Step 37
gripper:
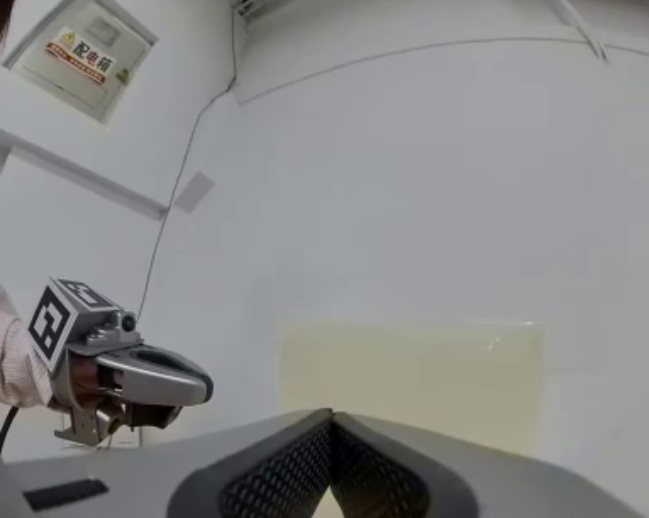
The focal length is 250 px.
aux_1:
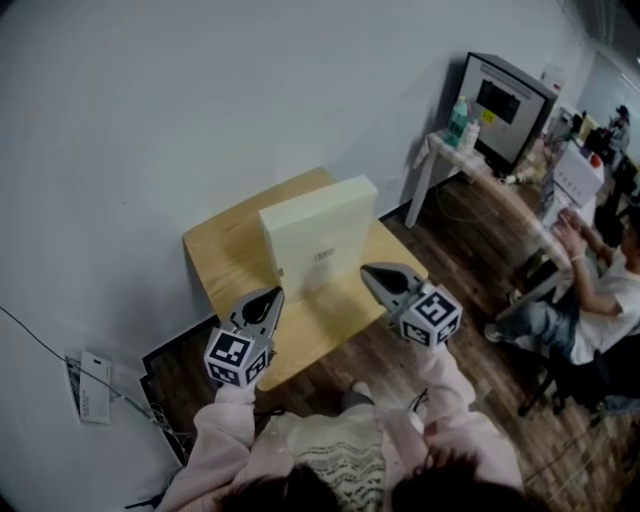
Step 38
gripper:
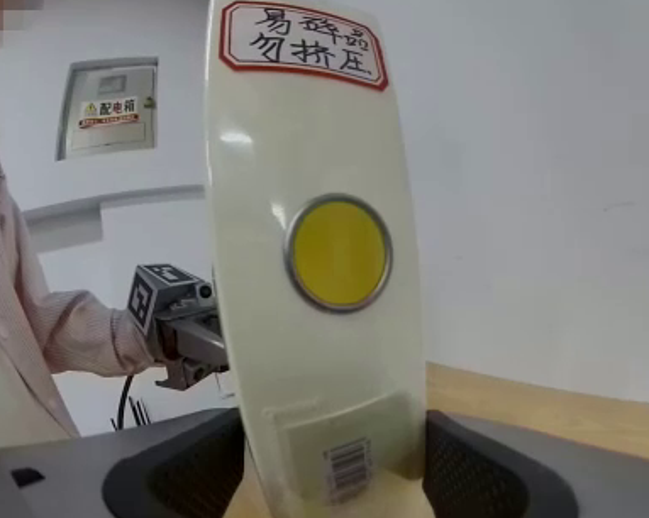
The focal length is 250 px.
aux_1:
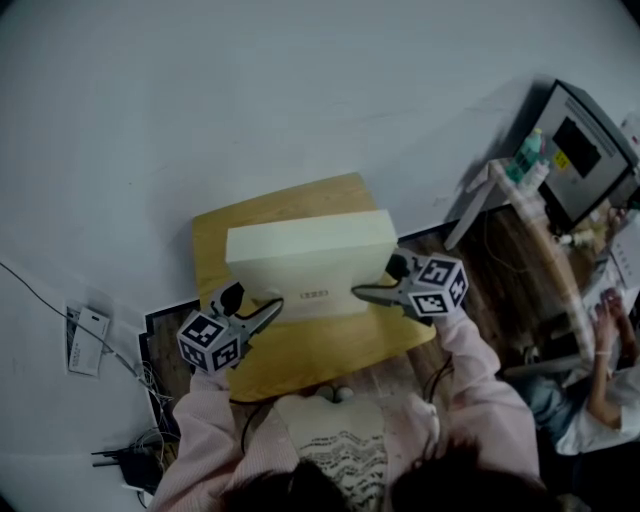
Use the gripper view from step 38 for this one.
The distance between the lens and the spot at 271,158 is 66 mm.
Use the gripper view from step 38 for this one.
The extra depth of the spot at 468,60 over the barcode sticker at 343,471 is 305 mm.
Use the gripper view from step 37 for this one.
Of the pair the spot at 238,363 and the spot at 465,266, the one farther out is the spot at 238,363.
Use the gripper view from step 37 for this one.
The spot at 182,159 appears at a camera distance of 993 mm.
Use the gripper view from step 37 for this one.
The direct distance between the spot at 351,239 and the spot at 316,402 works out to 544 mm.
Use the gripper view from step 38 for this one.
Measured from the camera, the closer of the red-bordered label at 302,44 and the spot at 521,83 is the red-bordered label at 302,44.
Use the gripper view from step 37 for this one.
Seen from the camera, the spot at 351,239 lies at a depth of 720 mm.
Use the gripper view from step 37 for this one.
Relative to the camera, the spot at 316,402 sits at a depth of 216 mm.
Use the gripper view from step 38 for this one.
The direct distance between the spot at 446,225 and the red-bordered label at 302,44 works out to 483 mm.
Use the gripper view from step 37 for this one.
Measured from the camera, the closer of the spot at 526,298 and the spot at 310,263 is the spot at 526,298.
